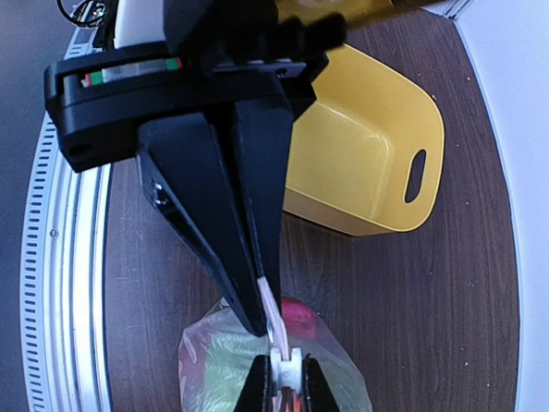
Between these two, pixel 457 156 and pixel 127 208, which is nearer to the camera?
pixel 127 208

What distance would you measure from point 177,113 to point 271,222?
4.3 centimetres

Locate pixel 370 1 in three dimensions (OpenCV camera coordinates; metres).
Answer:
(0.014, -0.031, 0.039)

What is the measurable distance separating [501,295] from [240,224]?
1.895 feet

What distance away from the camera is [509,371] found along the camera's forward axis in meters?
0.423

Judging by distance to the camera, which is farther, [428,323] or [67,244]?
[428,323]

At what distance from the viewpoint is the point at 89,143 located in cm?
7.8

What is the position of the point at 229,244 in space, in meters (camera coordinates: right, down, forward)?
(-0.013, 0.011, 0.091)

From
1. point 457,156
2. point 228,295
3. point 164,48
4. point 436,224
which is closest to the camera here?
point 164,48

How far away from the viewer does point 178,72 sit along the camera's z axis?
0.083 metres

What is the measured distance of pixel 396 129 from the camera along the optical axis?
436mm

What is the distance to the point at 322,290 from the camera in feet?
1.300

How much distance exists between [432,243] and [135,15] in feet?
1.592

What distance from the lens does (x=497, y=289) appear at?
45.5 cm

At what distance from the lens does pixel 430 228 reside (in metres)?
0.451

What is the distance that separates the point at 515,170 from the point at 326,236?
456 mm

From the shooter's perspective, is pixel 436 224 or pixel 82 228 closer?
pixel 82 228

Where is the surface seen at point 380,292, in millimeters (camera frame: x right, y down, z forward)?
(148, 121, 411)

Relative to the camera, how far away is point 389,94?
1.298 feet

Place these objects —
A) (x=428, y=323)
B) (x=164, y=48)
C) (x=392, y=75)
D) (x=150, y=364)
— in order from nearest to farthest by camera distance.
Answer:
(x=164, y=48) → (x=150, y=364) → (x=392, y=75) → (x=428, y=323)

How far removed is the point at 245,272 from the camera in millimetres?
95

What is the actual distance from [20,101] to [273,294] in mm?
525

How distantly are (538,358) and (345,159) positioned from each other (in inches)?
21.77
